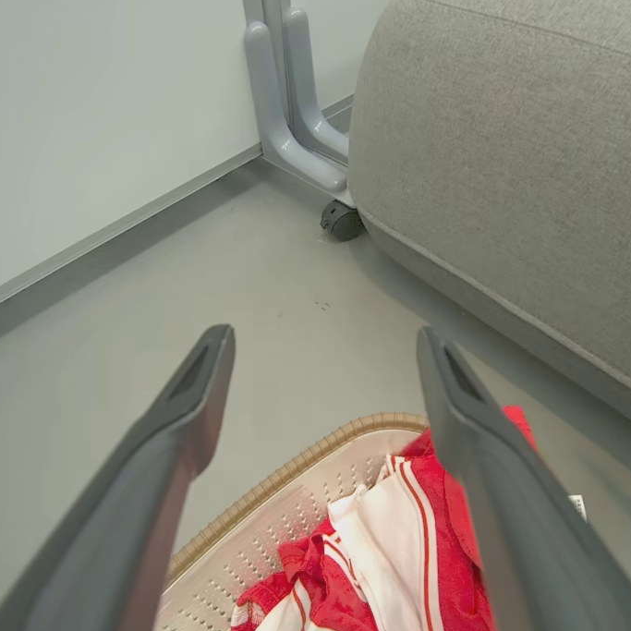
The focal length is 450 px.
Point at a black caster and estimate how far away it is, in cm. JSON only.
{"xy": [343, 226], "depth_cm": 63.3}
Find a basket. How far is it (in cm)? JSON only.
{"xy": [227, 557], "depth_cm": 30.3}
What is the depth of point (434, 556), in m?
0.310
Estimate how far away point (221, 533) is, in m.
0.279
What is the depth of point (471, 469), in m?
0.075
